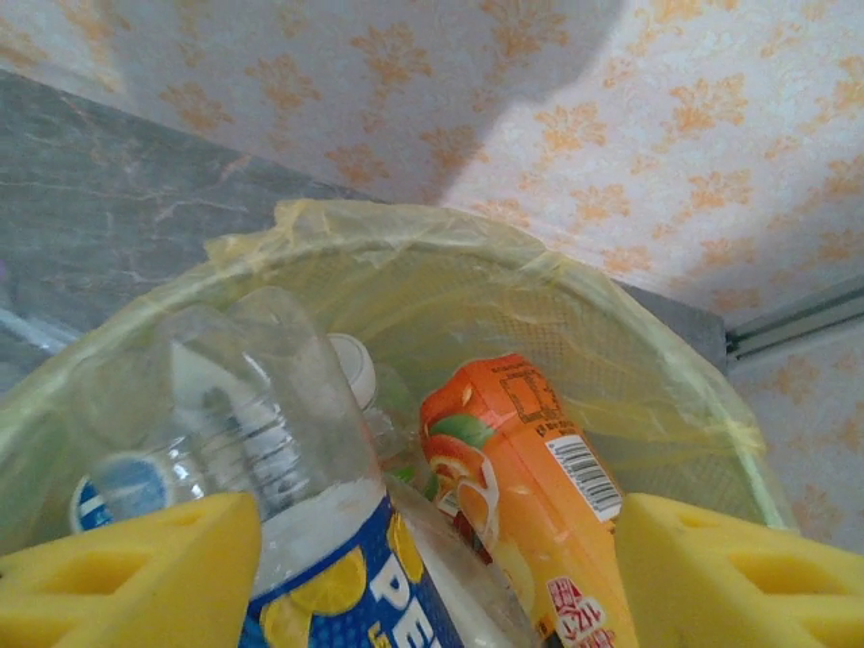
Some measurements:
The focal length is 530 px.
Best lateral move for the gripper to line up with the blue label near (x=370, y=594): left.
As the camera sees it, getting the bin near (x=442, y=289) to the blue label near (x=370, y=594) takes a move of 17 mm left, 73 mm down and 77 mm back.
